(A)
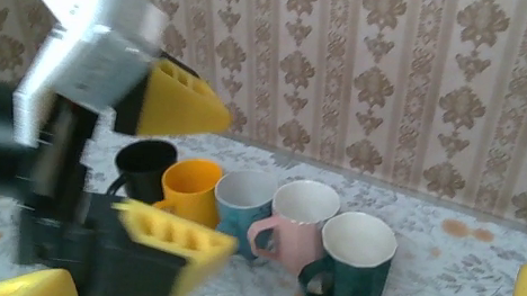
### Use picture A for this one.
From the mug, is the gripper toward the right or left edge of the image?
left

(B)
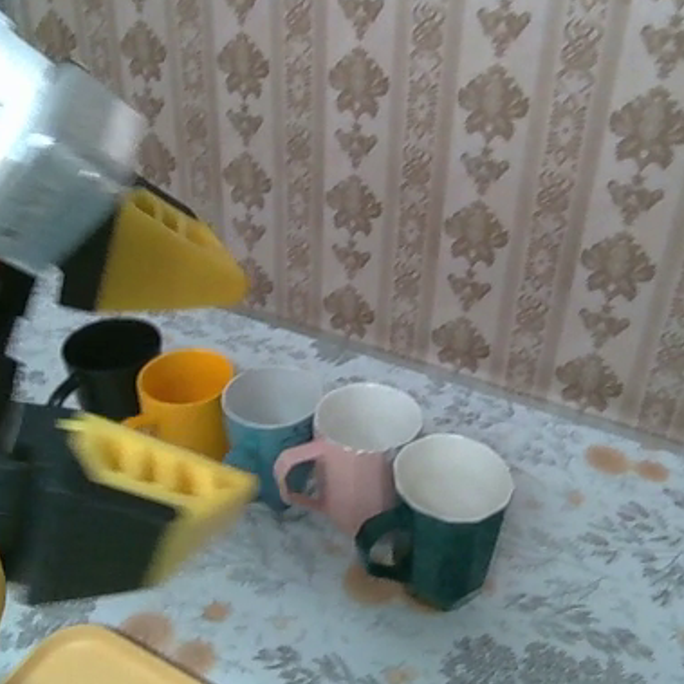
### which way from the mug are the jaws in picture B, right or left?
left

